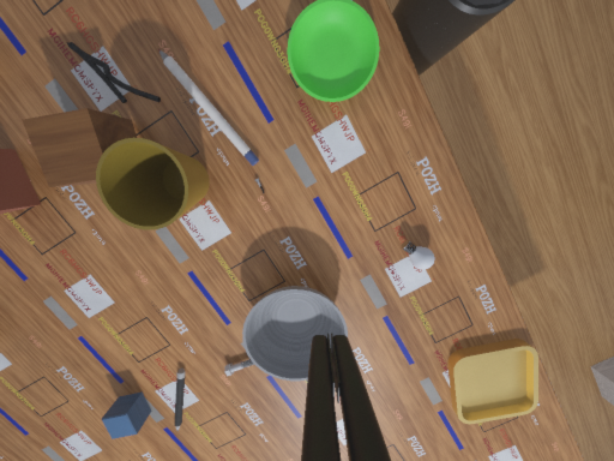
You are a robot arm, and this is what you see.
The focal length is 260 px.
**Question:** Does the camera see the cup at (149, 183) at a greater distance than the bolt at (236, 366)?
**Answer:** nope

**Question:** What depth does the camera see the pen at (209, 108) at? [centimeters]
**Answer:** 25.2 cm

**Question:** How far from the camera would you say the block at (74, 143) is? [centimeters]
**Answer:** 21.6 cm

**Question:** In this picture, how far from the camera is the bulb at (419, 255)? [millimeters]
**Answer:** 280 mm

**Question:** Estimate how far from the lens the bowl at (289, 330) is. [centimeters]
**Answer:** 32.1 cm

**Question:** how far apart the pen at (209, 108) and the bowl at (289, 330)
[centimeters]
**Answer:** 26.4 cm

